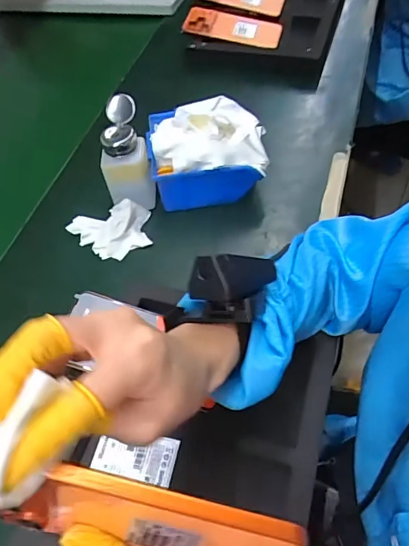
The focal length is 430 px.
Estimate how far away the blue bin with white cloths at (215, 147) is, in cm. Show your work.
Edges: (148, 158), (265, 131)
Actual size ≈ 15.4 cm
Apparent size = √((265 - 148)² + (158 - 131)²) = 120 px
Depth = focal length · actual size / apparent size = 430 · 15.4 / 120 = 55.2 cm
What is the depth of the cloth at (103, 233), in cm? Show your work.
Edges: (79, 240), (151, 214)
Actual size ≈ 9.5 cm
Apparent size = √((151 - 79)² + (240 - 214)²) = 77 px
Depth = focal length · actual size / apparent size = 430 · 9.5 / 77 = 53.1 cm
